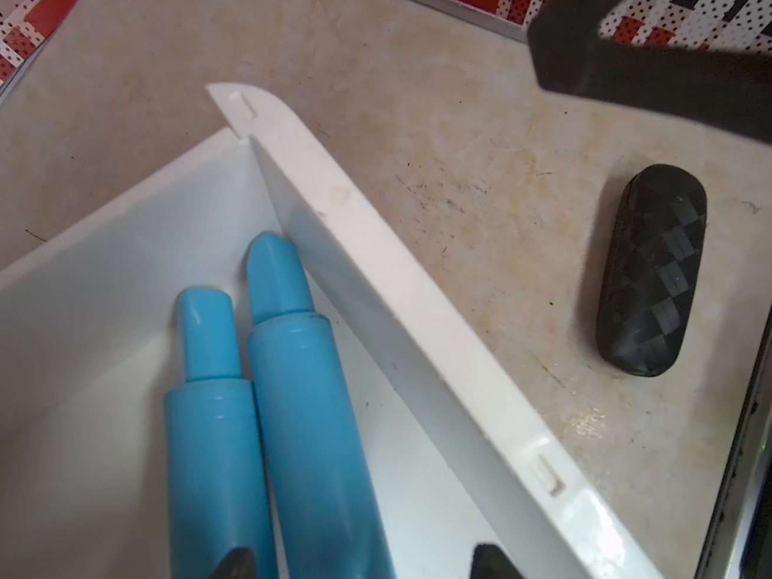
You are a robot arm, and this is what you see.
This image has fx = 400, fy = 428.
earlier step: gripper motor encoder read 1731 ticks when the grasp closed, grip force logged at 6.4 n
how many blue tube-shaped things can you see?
two

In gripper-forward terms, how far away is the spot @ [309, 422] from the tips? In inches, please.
About 1.6 inches along the axis.

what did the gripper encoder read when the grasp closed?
1731 ticks

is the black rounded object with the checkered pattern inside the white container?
no, it's lying outside the container.

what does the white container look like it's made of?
smooth plastic

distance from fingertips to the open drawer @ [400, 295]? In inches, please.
About 2.5 inches from the open drawer @ [400, 295].

